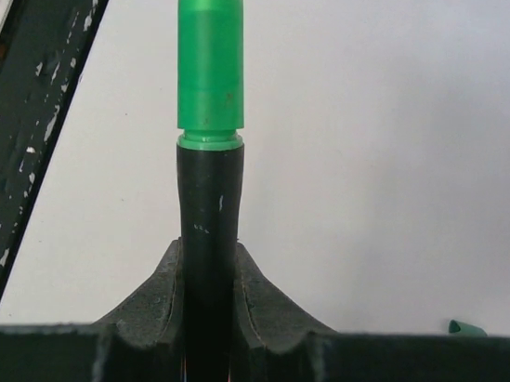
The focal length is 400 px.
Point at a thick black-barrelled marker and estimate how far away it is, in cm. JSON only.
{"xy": [209, 0], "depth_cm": 8.3}
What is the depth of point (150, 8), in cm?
28.2
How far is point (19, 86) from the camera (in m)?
0.25
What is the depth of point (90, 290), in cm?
25.9
